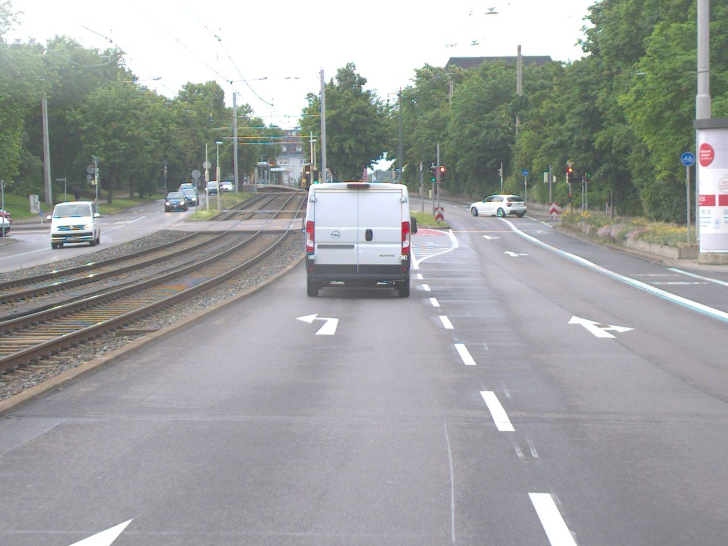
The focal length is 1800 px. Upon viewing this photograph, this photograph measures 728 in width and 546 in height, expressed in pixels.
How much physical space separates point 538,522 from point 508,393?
22.3 ft

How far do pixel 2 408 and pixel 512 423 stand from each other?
13.0ft

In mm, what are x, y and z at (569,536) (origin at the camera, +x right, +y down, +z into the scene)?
(1027, 1308, 9048)

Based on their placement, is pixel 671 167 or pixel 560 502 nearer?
pixel 560 502

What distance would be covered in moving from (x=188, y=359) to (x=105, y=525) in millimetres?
10580

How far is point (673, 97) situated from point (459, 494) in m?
57.9

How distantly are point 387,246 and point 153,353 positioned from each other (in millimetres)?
13717

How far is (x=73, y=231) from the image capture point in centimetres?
7790

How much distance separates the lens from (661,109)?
68581mm

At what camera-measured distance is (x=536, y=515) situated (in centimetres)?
968

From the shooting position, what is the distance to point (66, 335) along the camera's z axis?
972 inches

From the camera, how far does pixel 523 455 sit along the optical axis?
482 inches

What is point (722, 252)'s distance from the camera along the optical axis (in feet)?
172

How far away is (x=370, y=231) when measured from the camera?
111 feet

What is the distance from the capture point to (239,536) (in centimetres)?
893

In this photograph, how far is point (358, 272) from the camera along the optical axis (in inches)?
1334

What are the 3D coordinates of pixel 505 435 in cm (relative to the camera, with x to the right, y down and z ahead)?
(104, 118, 1323)

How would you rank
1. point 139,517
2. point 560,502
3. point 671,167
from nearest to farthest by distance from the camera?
1. point 139,517
2. point 560,502
3. point 671,167

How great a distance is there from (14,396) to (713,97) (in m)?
51.6

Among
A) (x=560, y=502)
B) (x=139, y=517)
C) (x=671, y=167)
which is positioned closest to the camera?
(x=139, y=517)

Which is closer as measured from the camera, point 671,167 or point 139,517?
point 139,517

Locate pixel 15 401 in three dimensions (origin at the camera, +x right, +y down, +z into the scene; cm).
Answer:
(-281, 103, 1451)
